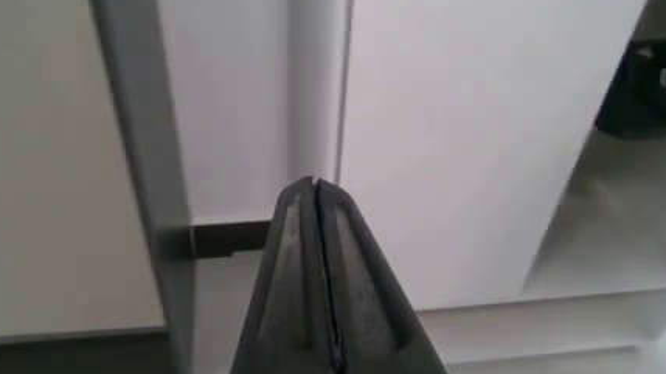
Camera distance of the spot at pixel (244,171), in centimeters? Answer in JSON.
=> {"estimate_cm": 80.2}
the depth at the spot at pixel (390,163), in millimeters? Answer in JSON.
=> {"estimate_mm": 506}
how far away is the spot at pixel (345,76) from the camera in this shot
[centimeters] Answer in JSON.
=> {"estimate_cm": 44.4}
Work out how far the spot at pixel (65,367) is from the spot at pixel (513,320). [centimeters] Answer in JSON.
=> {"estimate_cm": 63.7}
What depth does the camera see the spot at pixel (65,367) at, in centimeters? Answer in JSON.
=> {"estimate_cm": 63.7}
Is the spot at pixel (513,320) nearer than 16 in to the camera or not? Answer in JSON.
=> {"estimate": false}
